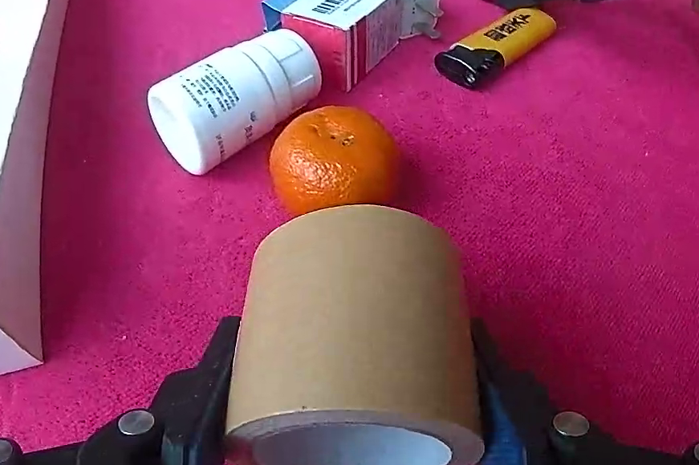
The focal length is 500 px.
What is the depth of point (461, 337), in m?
0.093
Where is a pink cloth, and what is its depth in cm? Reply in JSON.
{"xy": [639, 221], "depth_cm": 16.4}
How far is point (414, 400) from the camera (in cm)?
7.6
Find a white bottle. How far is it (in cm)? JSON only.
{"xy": [216, 106], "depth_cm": 15.5}
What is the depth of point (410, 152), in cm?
18.3
